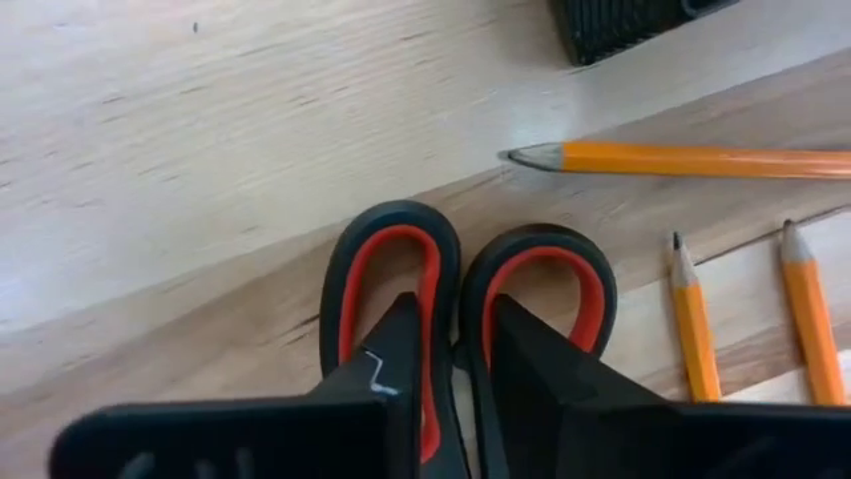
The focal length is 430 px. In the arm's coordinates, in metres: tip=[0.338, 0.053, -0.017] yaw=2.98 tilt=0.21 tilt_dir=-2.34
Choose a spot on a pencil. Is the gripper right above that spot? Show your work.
Pencil: pixel (802, 281)
Spot straight below the gripper: (468, 318)
Gap right in the picture ≈ 0.082 m
Gap up in the picture ≈ 0.009 m
Picture right, in the arm's axes = (cos(yaw), sin(yaw)) = (cos(2.98), sin(2.98)) = (-0.987, 0.161)
Picture up, in the arm's axes = (-sin(yaw), cos(yaw)) = (-0.161, -0.987)
Move = gap right * picture right + gap up * picture up = 0.082 * (-0.987, 0.161) + 0.009 * (-0.161, -0.987) = (-0.082, 0.004) m
Goal = tip + move = (0.338, 0.053) + (-0.082, 0.004) = (0.256, 0.057) m
Length of the move = sqrt((-0.082)^2 + 0.004^2) = 0.082 m
Lined up (within 0.02 m)? 0.082 >= 0.02, so no
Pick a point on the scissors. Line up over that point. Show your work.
Scissors: pixel (396, 220)
Spot straight below the gripper: (468, 318)
Gap right in the picture ≈ -0.018 m
Gap up in the picture ≈ 0.028 m
Picture right, in the arm's axes = (cos(yaw), sin(yaw)) = (cos(2.98), sin(2.98)) = (-0.987, 0.161)
Picture up, in the arm's axes = (-sin(yaw), cos(yaw)) = (-0.161, -0.987)
Move = gap right * picture right + gap up * picture up = -0.018 * (-0.987, 0.161) + 0.028 * (-0.161, -0.987) = (0.013, -0.031) m
Goal = tip + move = (0.338, 0.053) + (0.013, -0.031) = (0.351, 0.022) m
Length of the move = sqrt(0.013^2 + (-0.031)^2) = 0.034 m
Already lined up (within 0.02 m)? 0.034 >= 0.02, so no
